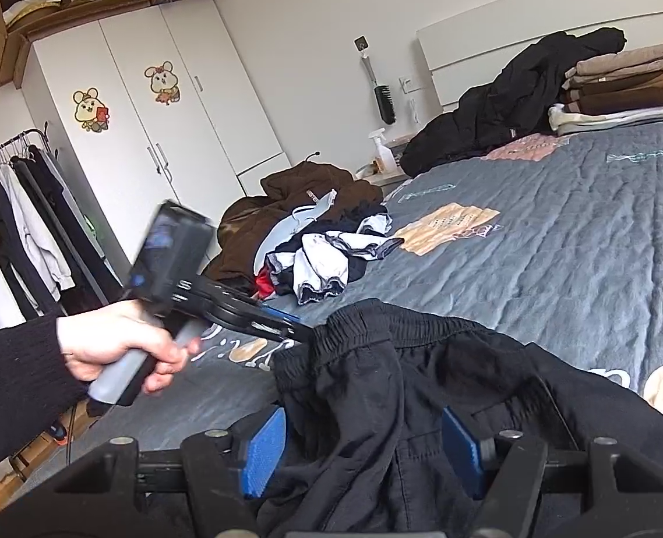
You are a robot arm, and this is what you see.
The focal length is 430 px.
How far from the camera would you say pixel column 484, row 249 is in m? Reply in plain English.
Answer:
0.59m or so.
How far from the camera would you say pixel column 186, row 106 is in m? Reply in plain English.
Answer:
2.07m or so.
How far from the camera would you say pixel column 257, row 106 is in m? Reply in plain English.
Answer:
2.38m or so.
